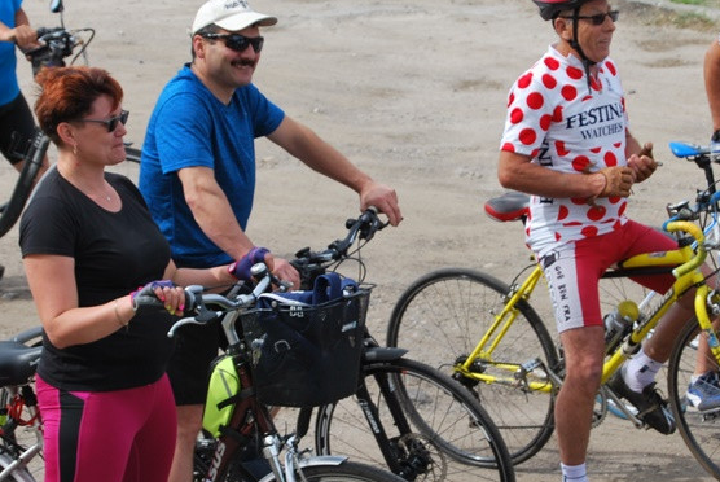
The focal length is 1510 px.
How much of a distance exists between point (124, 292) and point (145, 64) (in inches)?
343

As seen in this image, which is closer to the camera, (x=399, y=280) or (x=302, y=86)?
(x=399, y=280)

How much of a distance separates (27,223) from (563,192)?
2124 mm

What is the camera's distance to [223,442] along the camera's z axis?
481 centimetres

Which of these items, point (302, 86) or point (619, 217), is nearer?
point (619, 217)

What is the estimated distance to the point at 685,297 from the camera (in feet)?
19.0

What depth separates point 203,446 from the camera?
17.0 ft

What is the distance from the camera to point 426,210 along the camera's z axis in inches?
363

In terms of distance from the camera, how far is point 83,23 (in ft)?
47.3

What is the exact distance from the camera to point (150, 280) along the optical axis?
4.42 metres

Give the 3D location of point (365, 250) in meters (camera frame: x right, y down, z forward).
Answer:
(0.03, 0.06, 8.77)

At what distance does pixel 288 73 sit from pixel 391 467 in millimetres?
7605

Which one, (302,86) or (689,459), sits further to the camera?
(302,86)

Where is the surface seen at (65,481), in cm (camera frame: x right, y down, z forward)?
(-82, 67, 424)

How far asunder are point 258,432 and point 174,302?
921mm

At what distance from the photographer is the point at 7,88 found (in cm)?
838

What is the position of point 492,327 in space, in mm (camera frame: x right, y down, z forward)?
(545, 353, 6199)

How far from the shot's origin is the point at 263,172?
10.1m

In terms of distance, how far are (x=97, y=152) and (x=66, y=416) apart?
0.75 metres

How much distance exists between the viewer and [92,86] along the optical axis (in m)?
4.26

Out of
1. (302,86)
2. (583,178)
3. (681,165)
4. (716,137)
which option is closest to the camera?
(583,178)

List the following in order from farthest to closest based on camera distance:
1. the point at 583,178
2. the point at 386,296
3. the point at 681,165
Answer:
1. the point at 681,165
2. the point at 386,296
3. the point at 583,178

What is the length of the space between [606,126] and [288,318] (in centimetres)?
180
